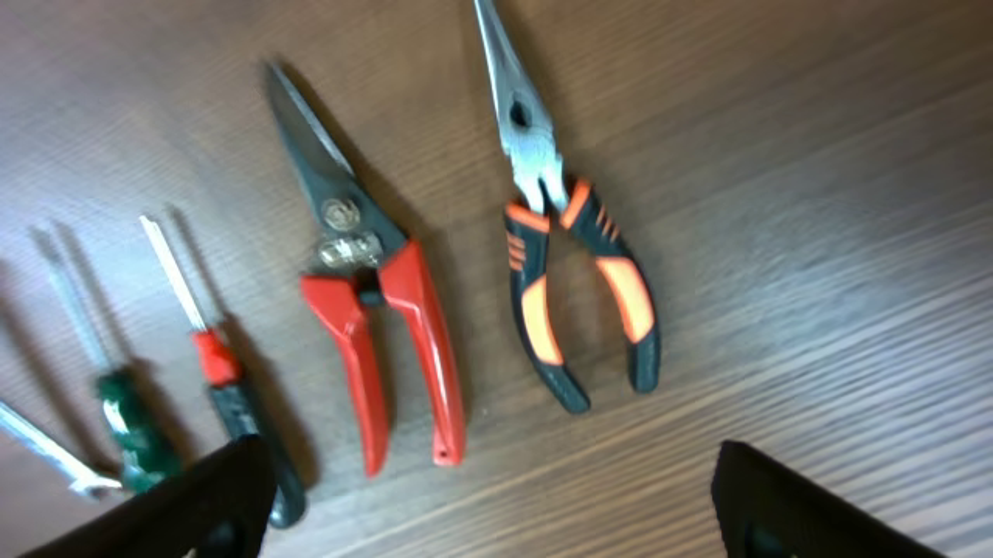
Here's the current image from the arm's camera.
Q1. For the green-handled screwdriver at 149,458 and the silver wrench at 90,482, which is farther from the gripper's fingertips? Answer in JSON.
A1. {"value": "silver wrench"}

Q2. Imagine sliding the black-and-red screwdriver at 239,409 to where the green-handled screwdriver at 149,458 is: how far left/right, up/down and forward/back does it go, by the camera's axes? Answer in centimeters. No need to be exact. Positive means right and up and forward. Answer in JSON.
A2. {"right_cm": -5, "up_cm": -2, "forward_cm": 1}

